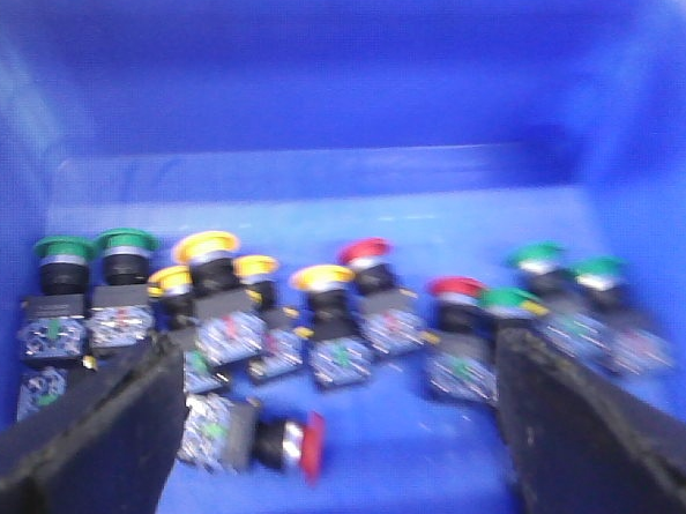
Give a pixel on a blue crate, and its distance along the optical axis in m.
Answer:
column 312, row 90, 0.383 meters
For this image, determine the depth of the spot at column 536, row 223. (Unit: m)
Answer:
approx. 0.431 meters
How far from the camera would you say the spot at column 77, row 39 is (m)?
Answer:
approx. 0.323 meters
